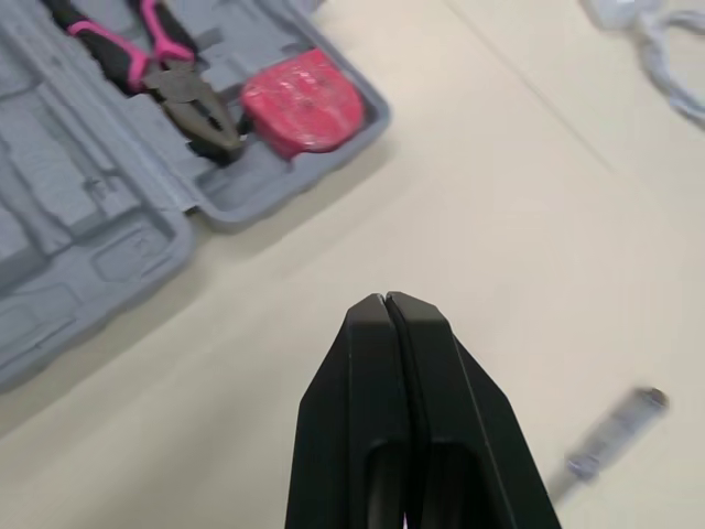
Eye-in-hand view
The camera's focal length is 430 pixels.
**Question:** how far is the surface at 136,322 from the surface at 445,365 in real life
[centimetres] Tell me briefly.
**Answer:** Roughly 16.1 cm in a straight line.

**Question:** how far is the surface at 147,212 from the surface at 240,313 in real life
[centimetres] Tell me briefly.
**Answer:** Roughly 6.3 cm in a straight line.

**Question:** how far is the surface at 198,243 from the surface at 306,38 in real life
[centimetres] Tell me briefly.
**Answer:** Roughly 13.4 cm in a straight line.

